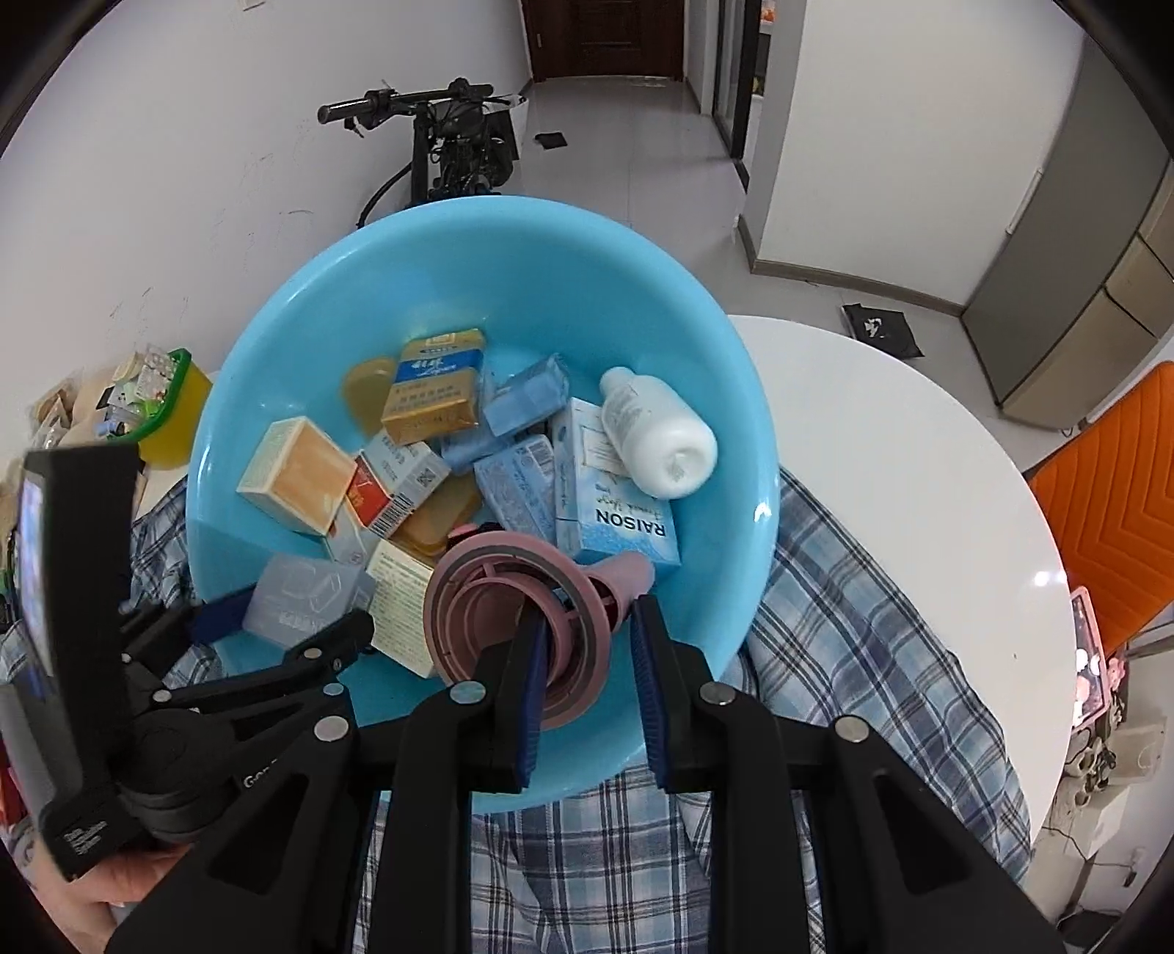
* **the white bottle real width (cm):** 3.6
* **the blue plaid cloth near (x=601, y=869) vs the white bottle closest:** white bottle
